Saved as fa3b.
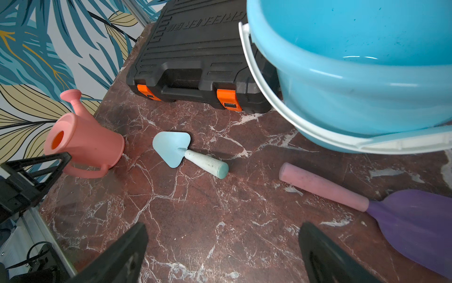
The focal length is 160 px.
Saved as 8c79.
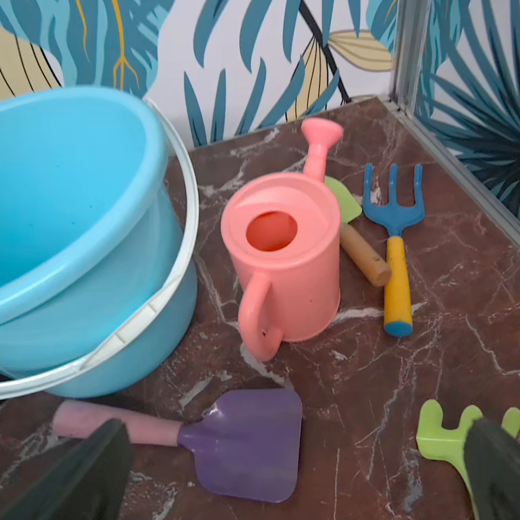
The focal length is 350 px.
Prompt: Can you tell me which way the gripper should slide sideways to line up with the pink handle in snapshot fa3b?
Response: right

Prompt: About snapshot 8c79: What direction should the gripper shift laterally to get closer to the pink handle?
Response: left

